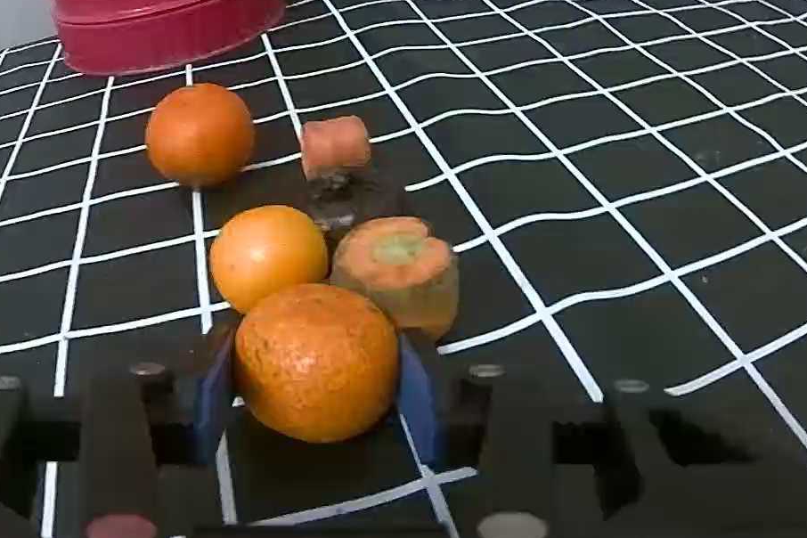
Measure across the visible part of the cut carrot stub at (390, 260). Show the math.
True size ≈ 3.7 cm
Edges: (350, 231), (458, 309)
Size in the image = √((458 − 350)² + (309 − 231)²) = 133 px
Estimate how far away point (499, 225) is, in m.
0.216
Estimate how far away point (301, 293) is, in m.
0.147
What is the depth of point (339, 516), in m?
0.136
